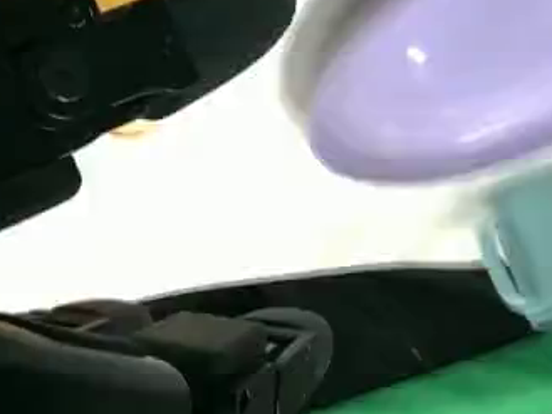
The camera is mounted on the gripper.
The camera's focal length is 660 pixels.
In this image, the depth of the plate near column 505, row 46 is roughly 33.1 centimetres.
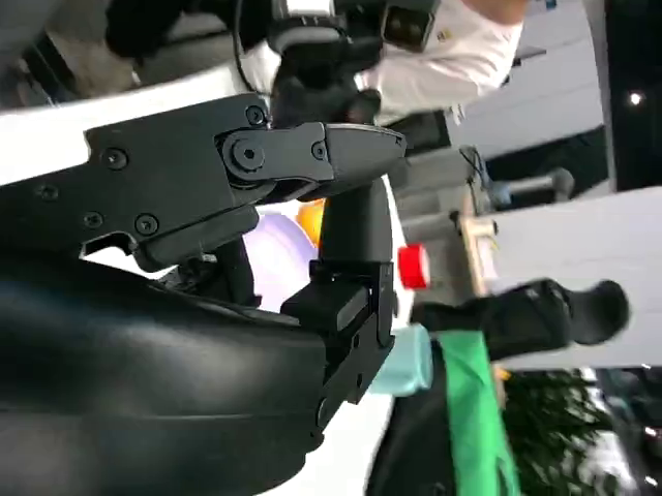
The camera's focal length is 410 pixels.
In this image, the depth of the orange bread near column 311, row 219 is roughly 44.8 centimetres.
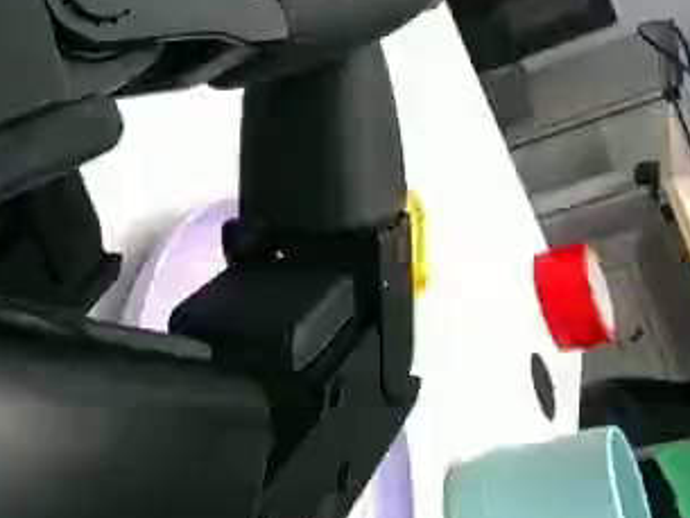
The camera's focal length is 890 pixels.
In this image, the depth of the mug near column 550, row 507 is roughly 48.3 centimetres.
